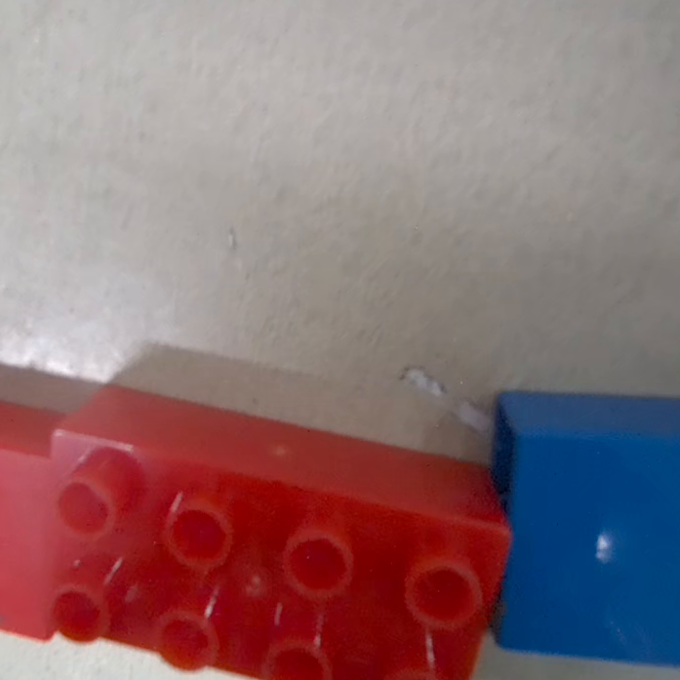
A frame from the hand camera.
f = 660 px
How long is the red lego located at (269, 550) physically, in cm? Roughly is fine.
Answer:
Roughly 6 cm.
Between the small blue lego located at (672, 501) and the red lego located at (269, 550), what's the distance, in cm? Roughly is fine.
Answer:
Around 5 cm.
What's the range from the camera to the red lego located at (269, 550), in cm? Roughly is fine.
Answer:
The camera is 9 cm from the red lego located at (269, 550).
